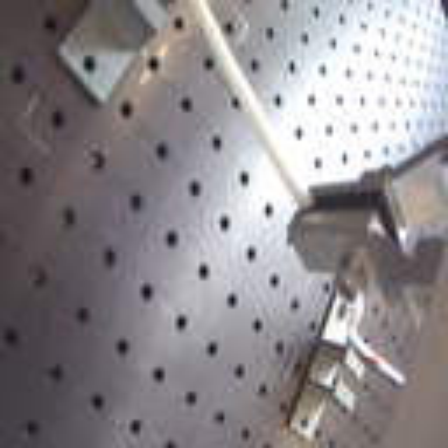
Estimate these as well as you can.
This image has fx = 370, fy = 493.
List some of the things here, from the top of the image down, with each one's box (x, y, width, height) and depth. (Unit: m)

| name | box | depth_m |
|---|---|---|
| metal angle bracket | [60, 0, 104, 105] | 0.163 |
| metal angle bracket | [287, 298, 77, 143] | 0.267 |

